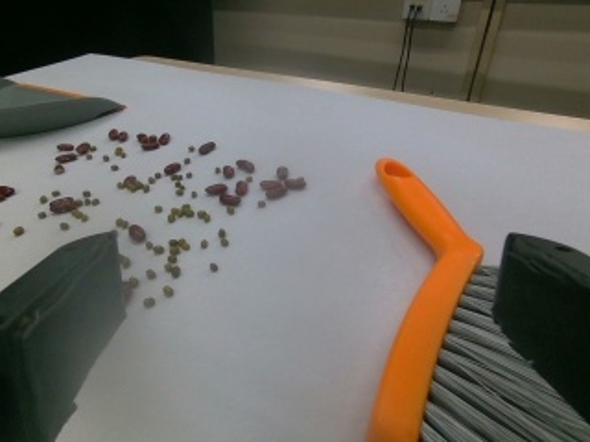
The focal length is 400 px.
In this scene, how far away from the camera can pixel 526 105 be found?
1325mm

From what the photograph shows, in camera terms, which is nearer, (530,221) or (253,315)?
(253,315)

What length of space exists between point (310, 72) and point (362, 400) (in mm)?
1562

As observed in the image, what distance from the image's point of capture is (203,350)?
0.164 meters

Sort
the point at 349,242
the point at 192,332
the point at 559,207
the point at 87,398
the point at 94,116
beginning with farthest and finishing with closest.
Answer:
the point at 94,116 → the point at 559,207 → the point at 349,242 → the point at 192,332 → the point at 87,398

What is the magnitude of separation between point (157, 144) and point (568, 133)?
34.7 cm

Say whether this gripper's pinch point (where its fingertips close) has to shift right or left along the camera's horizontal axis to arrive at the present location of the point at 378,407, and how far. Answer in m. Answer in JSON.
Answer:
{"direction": "right", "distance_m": 0.027}

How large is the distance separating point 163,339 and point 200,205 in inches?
4.19

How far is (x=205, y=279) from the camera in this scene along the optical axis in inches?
7.80

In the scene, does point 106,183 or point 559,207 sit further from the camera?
point 106,183

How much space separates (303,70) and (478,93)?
0.638m

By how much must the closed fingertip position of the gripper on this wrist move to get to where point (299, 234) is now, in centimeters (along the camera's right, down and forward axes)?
(0.1, 0.2, 11.7)

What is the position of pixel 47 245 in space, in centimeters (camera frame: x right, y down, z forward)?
(-14.1, 1.4, 21.9)

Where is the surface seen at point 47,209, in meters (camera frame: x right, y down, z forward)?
(-0.161, -0.008, 0.249)

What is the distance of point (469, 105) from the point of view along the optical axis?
0.468 metres

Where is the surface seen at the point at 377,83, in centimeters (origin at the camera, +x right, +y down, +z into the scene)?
(29.6, -49.8, 147.0)

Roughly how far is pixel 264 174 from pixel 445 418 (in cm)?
19.7

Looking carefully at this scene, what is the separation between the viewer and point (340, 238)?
22.7cm

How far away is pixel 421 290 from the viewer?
176mm

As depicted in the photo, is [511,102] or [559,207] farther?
[511,102]

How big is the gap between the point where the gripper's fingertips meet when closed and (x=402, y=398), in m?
0.068

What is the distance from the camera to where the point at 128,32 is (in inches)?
43.40

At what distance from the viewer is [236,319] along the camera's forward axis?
0.177 meters

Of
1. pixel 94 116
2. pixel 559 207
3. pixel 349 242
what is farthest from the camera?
pixel 94 116

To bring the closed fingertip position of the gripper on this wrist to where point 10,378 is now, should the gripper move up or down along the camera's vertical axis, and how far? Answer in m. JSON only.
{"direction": "down", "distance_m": 0.017}

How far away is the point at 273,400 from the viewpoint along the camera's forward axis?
147 millimetres

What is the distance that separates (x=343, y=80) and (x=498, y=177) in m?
1.329
